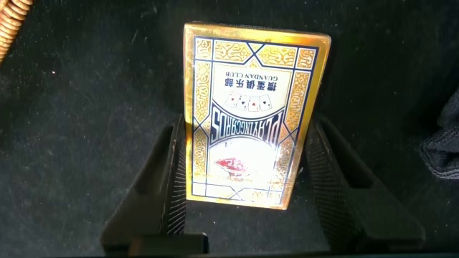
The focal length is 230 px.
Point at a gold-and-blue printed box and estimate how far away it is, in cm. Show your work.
Position in the image: (252, 117)
Opposite edges: (184, 109), (309, 122)
Size in pixels = √((309 − 184)² + (122 − 109)²) = 126 px
True size ≈ 6.1 cm
Depth = focal length × true size ÷ size in pixels = 230 × 6.1 ÷ 126 = 11.1 cm
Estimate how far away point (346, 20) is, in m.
0.102
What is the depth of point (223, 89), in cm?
10.8
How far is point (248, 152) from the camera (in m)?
0.121
